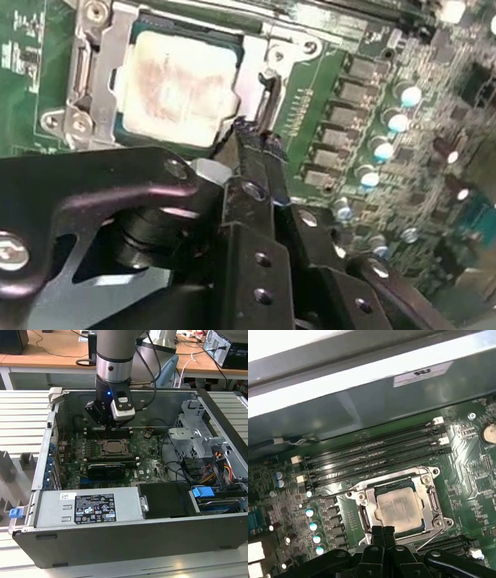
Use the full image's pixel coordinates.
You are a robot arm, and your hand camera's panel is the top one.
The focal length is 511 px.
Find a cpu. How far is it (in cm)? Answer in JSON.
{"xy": [177, 94], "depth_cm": 19.8}
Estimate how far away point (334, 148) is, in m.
0.22
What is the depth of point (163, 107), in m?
0.20
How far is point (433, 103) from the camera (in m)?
0.21
